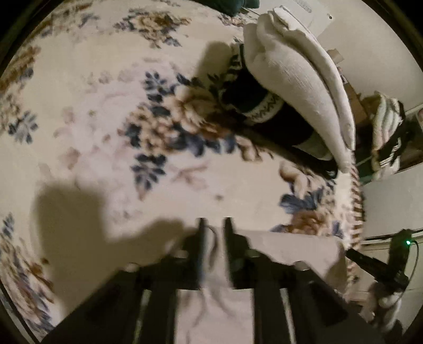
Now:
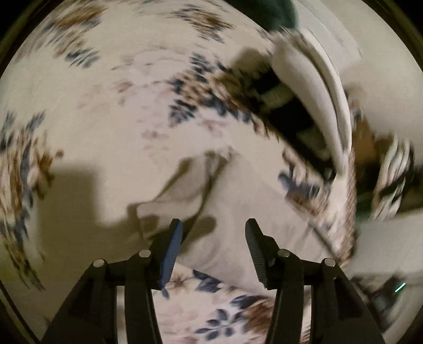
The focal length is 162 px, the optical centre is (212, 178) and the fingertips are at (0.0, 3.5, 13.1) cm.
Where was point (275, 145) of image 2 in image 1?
[269, 164]
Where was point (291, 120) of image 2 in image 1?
[284, 131]
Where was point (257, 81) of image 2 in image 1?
[231, 84]
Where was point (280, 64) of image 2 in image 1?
[261, 67]
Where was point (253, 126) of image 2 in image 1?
[239, 153]
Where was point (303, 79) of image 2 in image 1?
[296, 82]
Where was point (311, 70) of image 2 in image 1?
[303, 67]
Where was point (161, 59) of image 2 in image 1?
[107, 98]
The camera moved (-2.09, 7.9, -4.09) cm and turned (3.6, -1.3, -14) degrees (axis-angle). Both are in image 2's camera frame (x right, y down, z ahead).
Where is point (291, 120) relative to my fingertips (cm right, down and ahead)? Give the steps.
Match in image 1: (284, 131)
Lens distortion: too large to triangulate
Depth by eye ≈ 25.4 cm
Right of the camera ≈ 14.2 cm
Down from the camera ≈ -10.5 cm
Offset = (right, down, depth) − fingertips = (14.2, -10.5, 25.4) − (0.0, 3.5, 13.1) = (14.2, -14.0, 12.3) cm
Would the fingertips close on that exact spot? no
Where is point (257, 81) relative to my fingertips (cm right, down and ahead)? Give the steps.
Match in image 1: (231, 84)
Lens distortion: too large to triangulate
Depth by eye ≈ 24.0 cm
Right of the camera ≈ 7.9 cm
Down from the camera ≈ -17.1 cm
Offset = (right, down, depth) − fingertips = (7.9, -17.1, 24.0) − (0.0, 3.5, 13.1) = (7.9, -20.6, 10.9) cm
Would the fingertips close on that exact spot? no
